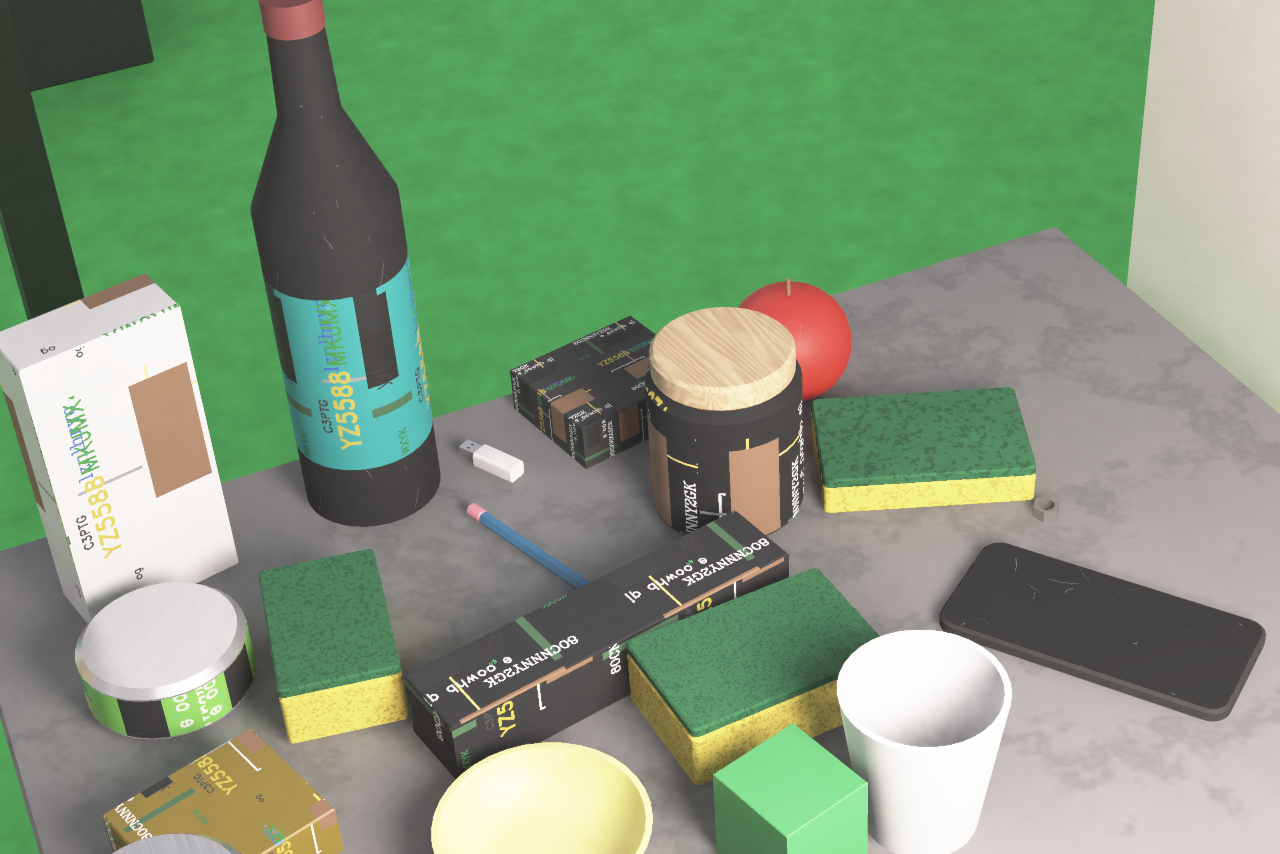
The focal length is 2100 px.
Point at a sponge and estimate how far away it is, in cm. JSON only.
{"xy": [332, 646], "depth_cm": 102.6}
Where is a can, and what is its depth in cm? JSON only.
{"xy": [165, 660], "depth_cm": 102.9}
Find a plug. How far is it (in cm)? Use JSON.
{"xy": [492, 460], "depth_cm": 118.1}
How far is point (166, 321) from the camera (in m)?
1.035
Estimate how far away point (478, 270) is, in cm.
288.9
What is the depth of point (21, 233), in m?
2.269
